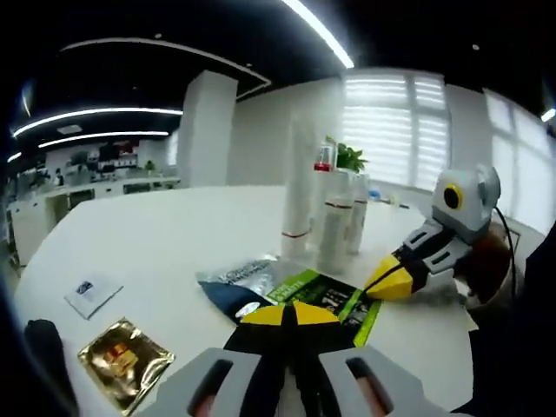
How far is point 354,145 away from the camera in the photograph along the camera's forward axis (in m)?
2.275

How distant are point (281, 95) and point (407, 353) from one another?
139.60 inches

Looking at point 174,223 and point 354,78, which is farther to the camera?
point 354,78

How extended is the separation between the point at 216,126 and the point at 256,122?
96.2 centimetres

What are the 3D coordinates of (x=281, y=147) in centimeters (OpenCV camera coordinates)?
(-9.4, -121.7, 292.8)

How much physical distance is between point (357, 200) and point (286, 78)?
11.149ft

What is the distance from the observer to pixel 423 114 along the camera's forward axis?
1605 mm

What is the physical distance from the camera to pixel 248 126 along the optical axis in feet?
10.773

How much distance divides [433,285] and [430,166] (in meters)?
2.423

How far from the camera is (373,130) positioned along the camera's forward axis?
6.825ft

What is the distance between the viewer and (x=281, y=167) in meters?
2.982

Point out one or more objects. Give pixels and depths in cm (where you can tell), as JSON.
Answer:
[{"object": "green-black sachet", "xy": [323, 290], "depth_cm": 17.3}, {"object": "tall tube", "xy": [299, 198], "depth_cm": 22.9}, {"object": "gold sachet", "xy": [122, 360]}, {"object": "silver sachet", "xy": [245, 269], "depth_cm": 20.1}, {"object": "white table", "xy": [165, 239], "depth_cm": 25.1}, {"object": "red-capped bottle", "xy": [323, 160], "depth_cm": 27.6}]

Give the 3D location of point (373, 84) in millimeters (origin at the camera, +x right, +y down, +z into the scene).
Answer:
(1242, -1938, 1895)

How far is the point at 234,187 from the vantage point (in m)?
1.118

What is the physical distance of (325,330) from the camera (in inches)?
2.81

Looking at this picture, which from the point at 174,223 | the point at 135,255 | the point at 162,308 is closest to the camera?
the point at 162,308

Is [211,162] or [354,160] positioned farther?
[211,162]

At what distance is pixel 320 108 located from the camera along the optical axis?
243.2 cm
